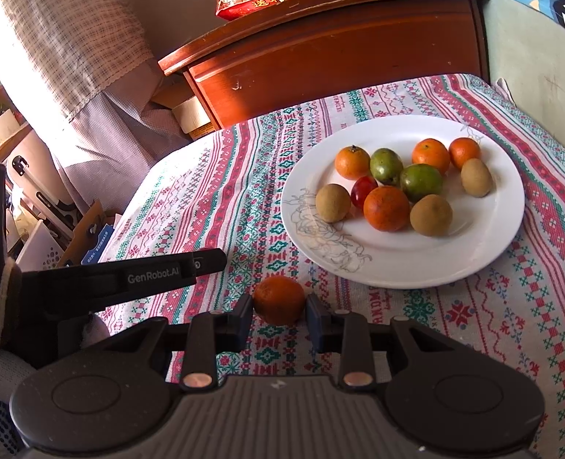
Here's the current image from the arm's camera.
> the depth at the small orange fruit at pixel 279,299?
approximately 13.2 cm
> the depth at the surface at 110,391?
approximately 4.4 cm
> the depth at the surface at 406,266?
approximately 14.8 cm
> the depth at the white plate at pixel 501,245?
approximately 12.4 cm
